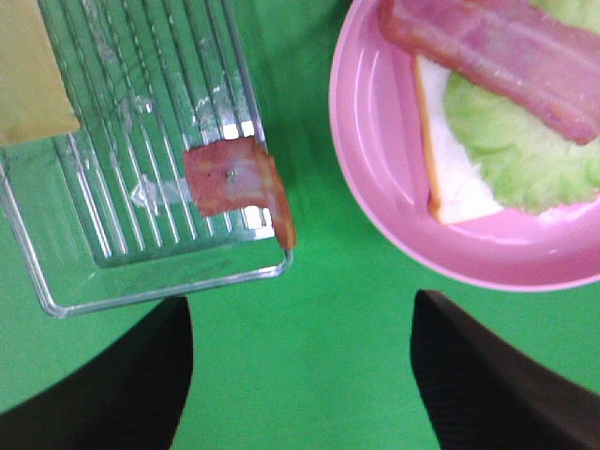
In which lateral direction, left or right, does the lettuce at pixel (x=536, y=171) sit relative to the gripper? Right
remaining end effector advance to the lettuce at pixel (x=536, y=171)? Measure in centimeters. About 12.8 cm
